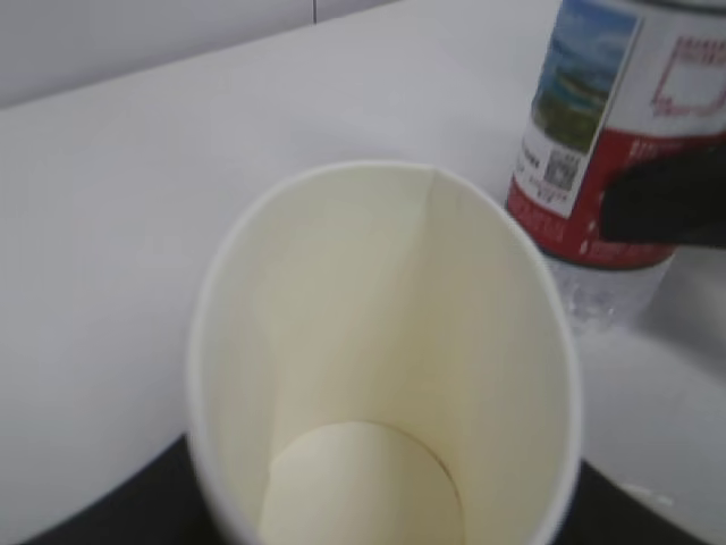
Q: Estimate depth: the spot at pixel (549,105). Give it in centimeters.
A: About 17.6 centimeters
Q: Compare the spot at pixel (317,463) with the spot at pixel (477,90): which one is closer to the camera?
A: The spot at pixel (317,463)
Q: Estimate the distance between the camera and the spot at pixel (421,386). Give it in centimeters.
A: About 14.3 centimeters
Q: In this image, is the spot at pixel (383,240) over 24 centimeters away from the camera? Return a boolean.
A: False
